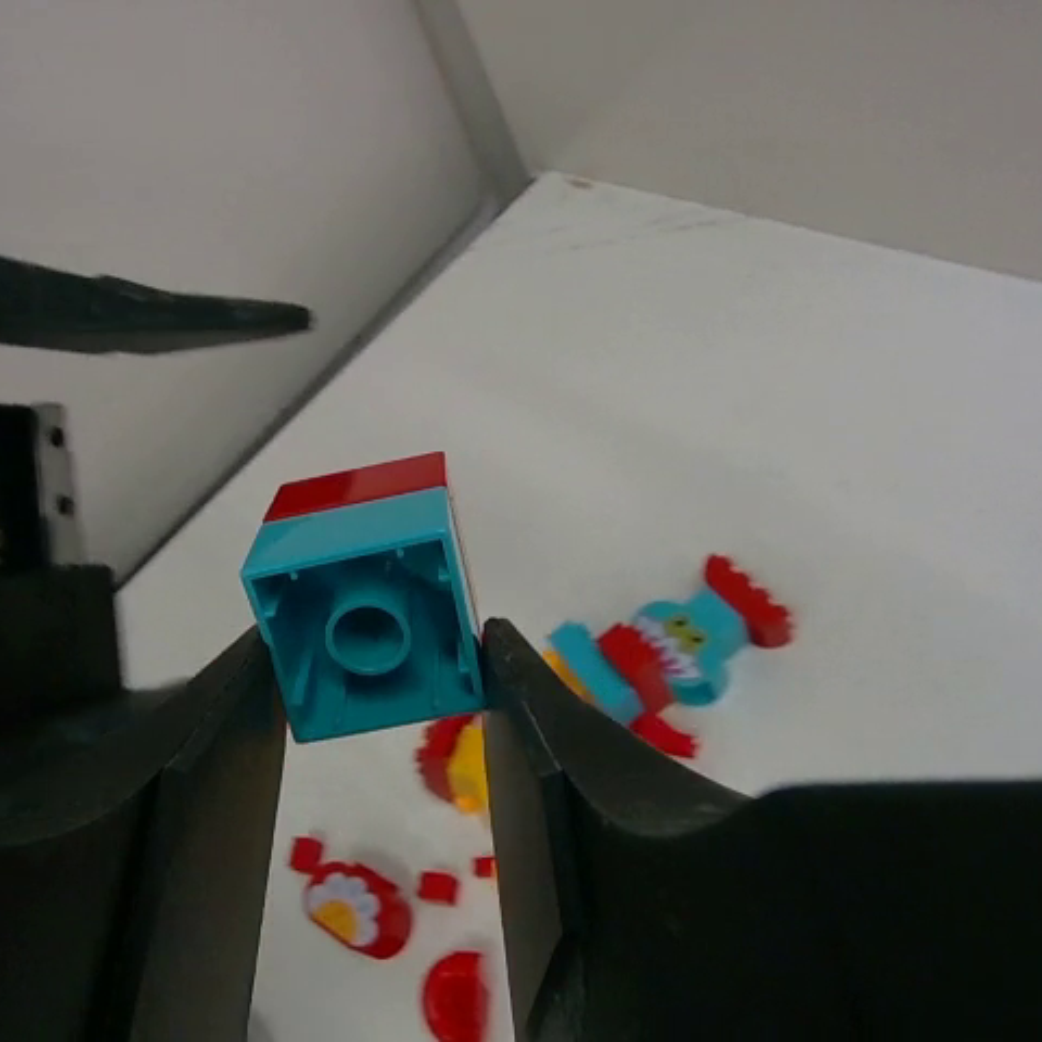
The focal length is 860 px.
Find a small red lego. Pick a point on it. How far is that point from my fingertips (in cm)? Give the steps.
Where the fingertips would meet: pixel (386, 638), depth ≈ 14.9 cm
Small red lego: pixel (452, 988), depth ≈ 46.6 cm
Forward = object depth - fingertip depth = 46.6 - 14.9 = 31.7 cm
Right of the fingertips ≈ 2.5 cm
Down from the fingertips ≈ 23.3 cm
Distance = √(forward² + right² + down²) = √(31.7² + 2.5² + 23.3²) = 39.4 cm
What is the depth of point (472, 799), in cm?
51.2
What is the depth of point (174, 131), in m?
0.720
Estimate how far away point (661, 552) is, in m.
0.577
